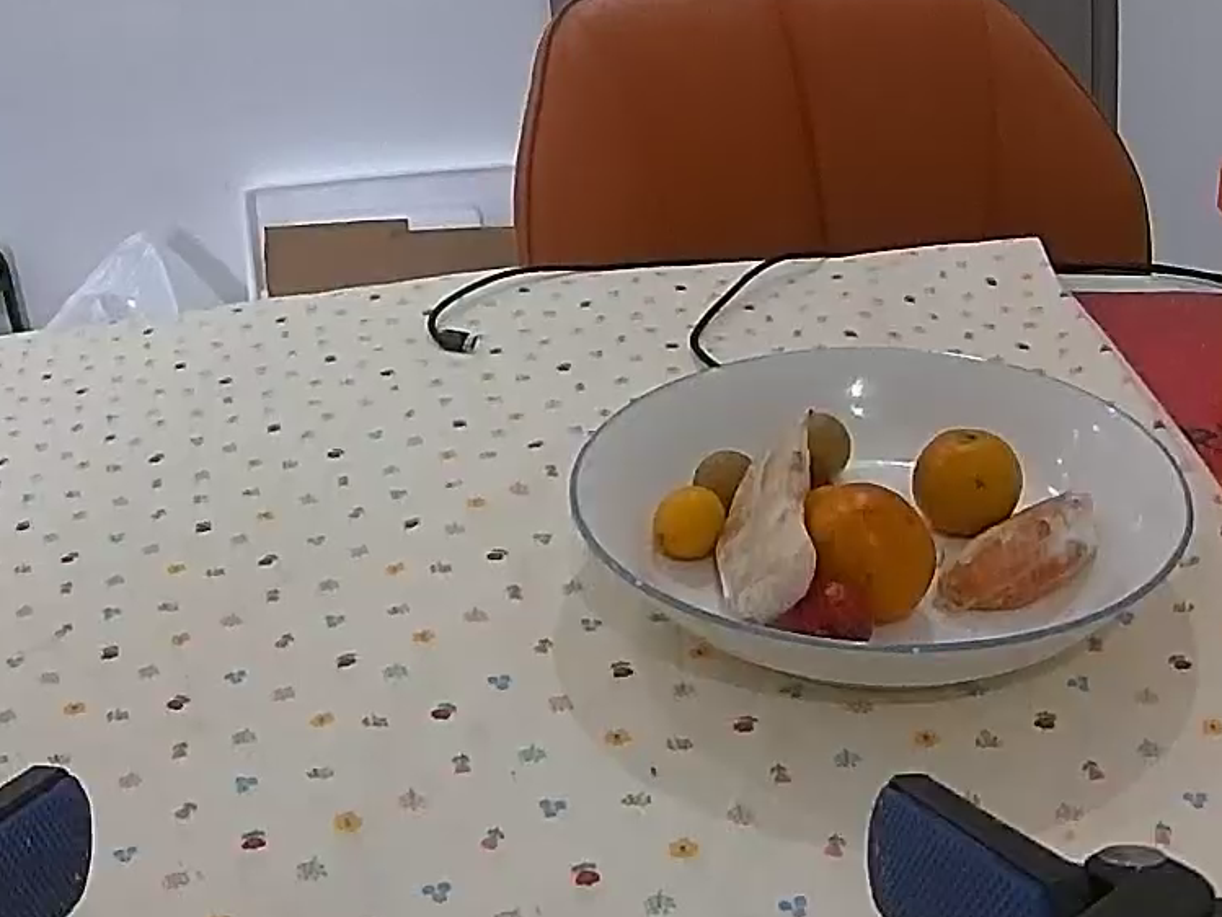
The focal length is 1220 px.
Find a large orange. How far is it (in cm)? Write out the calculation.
Position in the image: (868, 534)
Opposite edges: (820, 489), (925, 594)
Span in the image = √((925 - 820)² + (594 - 489)²) = 148 px
Real span ≈ 4.6 cm
Depth = focal length · real span / span in the image = 1220 · 4.6 / 148 = 37.9 cm
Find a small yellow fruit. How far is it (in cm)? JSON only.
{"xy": [969, 475], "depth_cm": 38.7}
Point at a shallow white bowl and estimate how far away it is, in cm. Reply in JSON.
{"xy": [896, 394], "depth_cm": 45.8}
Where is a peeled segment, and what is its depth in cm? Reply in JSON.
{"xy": [769, 555], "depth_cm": 35.3}
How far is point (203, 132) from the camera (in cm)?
191.6
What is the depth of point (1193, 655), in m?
0.33
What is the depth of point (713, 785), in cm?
32.1
